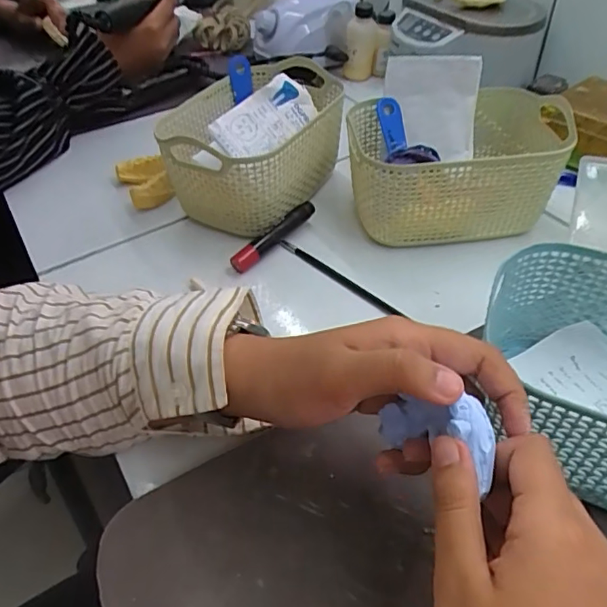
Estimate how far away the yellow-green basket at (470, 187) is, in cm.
44.7
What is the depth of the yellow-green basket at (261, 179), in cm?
48.5
